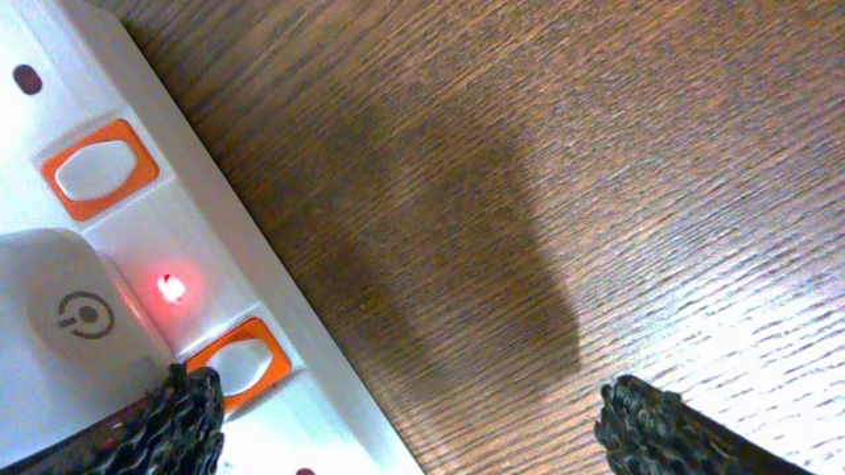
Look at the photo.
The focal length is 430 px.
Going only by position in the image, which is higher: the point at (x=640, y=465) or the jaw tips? The jaw tips.
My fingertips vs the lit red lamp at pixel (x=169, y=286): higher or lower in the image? Lower.
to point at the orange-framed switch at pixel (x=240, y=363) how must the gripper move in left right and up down 4.1 cm left and 0.3 cm up.
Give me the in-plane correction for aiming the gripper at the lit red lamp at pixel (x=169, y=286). 5.6 cm left and 2.0 cm up.
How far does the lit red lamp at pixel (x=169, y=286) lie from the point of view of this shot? About 9.7 cm.
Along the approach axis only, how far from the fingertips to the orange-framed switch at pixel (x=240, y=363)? About 0.6 cm.
